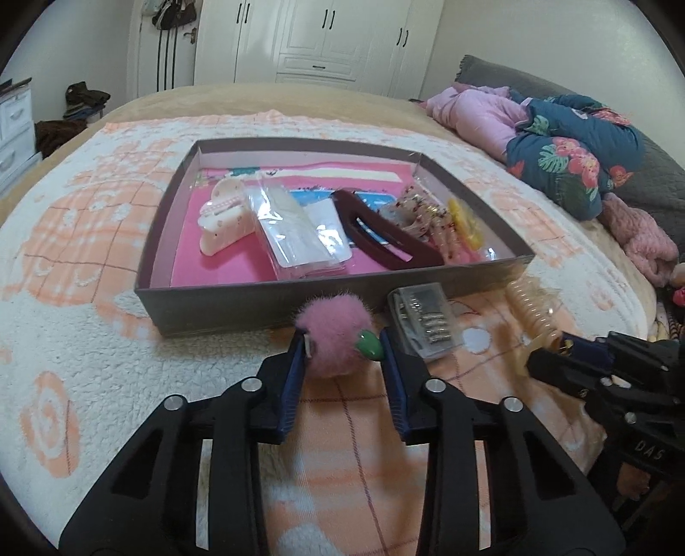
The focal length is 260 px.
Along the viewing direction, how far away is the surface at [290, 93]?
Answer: Close to 848 millimeters.
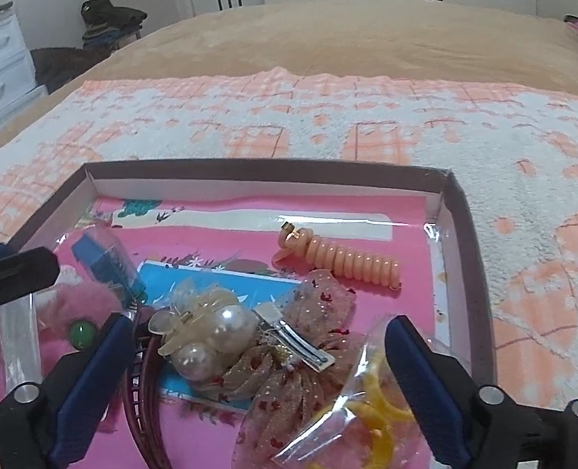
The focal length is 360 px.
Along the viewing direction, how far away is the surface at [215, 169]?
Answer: Close to 262 millimeters.
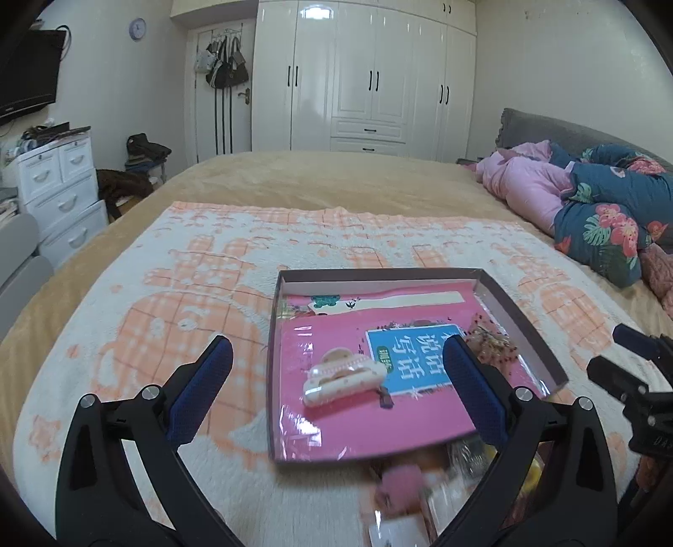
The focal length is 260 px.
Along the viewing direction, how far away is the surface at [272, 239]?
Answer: Close to 456 millimeters.
